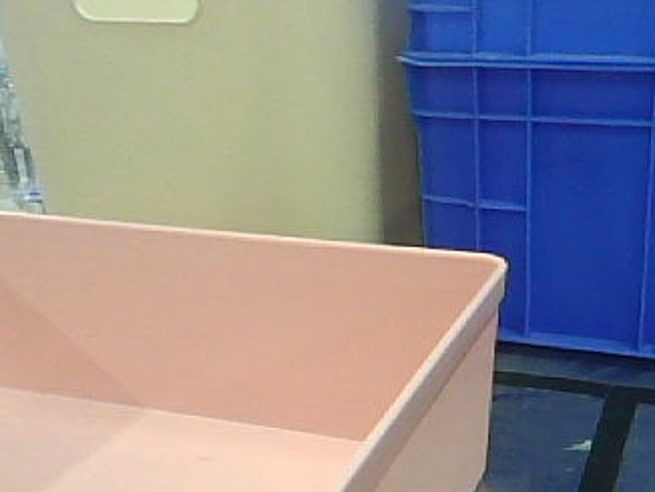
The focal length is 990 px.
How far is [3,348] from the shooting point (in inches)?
21.46

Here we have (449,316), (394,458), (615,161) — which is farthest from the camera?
(615,161)

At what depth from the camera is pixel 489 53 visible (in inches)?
20.05

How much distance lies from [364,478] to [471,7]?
0.987 feet

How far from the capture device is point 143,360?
50.9 centimetres

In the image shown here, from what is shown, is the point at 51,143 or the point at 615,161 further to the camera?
the point at 51,143

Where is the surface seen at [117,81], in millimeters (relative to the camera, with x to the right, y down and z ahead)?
(-115, -91, 577)

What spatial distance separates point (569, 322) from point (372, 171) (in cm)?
14.1

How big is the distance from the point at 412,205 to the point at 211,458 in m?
0.218

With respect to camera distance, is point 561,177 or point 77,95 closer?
point 561,177

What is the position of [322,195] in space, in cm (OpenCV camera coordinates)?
(-0.3, -2.8, 56.7)

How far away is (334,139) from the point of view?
1.823 feet

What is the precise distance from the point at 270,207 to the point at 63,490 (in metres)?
0.197

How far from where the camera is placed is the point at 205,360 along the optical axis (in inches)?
19.39

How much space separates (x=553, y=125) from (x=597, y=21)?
0.056 meters

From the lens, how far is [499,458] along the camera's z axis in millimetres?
448

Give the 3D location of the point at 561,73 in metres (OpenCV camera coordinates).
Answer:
(0.117, -0.086, 0.495)

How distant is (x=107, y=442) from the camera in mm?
488

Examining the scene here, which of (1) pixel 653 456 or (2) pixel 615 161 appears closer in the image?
(1) pixel 653 456

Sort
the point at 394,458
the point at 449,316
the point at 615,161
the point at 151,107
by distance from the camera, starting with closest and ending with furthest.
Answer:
1. the point at 394,458
2. the point at 449,316
3. the point at 615,161
4. the point at 151,107

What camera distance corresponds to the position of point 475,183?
0.538 metres

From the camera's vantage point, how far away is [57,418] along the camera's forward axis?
0.516m

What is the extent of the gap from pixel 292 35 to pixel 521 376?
8.48 inches
